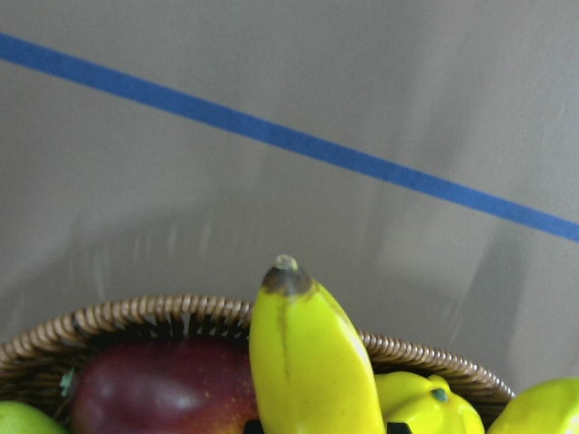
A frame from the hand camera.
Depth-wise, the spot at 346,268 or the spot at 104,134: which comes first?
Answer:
The spot at 104,134.
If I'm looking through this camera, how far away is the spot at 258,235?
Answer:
Estimated at 20.7 cm.
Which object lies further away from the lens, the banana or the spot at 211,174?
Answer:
The spot at 211,174 is further.
